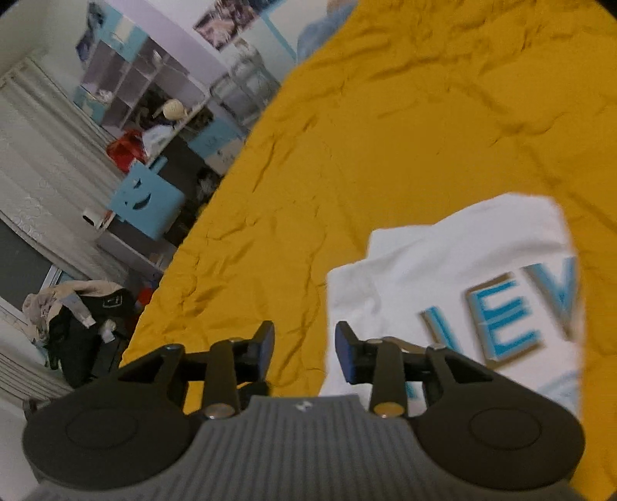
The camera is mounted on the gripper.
1. Can you tell if point x=237, y=203 is more than 0.4 m away from the camera?
Yes.
2. How far back from the lens is the face cut-out at x=144, y=200?
1.58 m or so.
3. Is point x=157, y=85 or is point x=354, y=300 the farther one from the camera?
My answer is point x=157, y=85.
4. Give me the depth of point x=223, y=37.
It's 1.44 m away.
